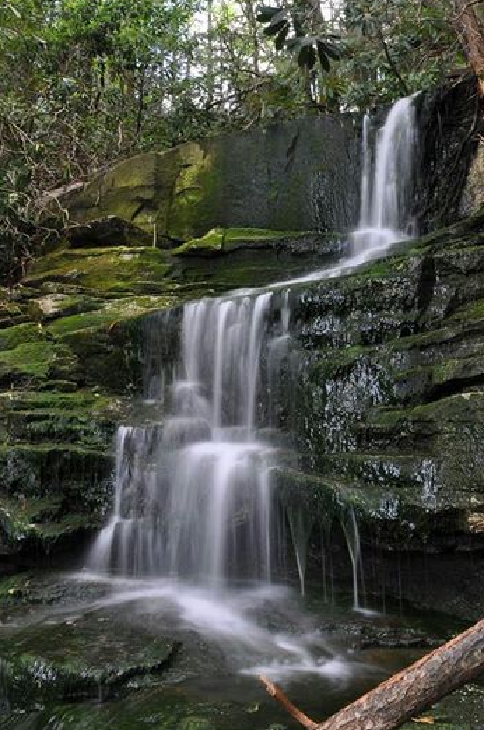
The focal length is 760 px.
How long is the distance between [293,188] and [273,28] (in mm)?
5867

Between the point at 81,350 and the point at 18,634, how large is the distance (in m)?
3.59

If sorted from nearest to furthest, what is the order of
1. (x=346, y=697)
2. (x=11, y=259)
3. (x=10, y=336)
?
(x=346, y=697) → (x=10, y=336) → (x=11, y=259)

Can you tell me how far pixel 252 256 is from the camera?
9870mm

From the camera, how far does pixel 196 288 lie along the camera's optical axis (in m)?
9.32

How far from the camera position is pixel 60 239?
1125 cm

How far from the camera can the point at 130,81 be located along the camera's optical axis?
13.4m

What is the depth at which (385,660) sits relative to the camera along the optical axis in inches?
171

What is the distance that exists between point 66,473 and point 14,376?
1.54 meters

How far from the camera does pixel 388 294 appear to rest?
21.6 ft

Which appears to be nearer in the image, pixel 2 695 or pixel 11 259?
pixel 2 695

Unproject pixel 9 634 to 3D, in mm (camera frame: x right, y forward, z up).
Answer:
(-1504, 5033, -1736)

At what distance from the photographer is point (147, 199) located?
11180mm

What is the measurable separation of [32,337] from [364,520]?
4680mm

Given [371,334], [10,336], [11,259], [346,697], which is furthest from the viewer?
[11,259]

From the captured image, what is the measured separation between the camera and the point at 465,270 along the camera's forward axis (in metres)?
6.44

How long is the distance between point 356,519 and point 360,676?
1.12 meters

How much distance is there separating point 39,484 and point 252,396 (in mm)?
2036

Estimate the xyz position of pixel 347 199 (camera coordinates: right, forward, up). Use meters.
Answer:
(1.42, 10.06, 2.23)

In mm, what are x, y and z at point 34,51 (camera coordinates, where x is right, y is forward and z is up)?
(-3273, 11785, 4950)

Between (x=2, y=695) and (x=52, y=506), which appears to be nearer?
(x=2, y=695)

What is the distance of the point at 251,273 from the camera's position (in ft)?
31.4

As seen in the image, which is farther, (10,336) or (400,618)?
(10,336)
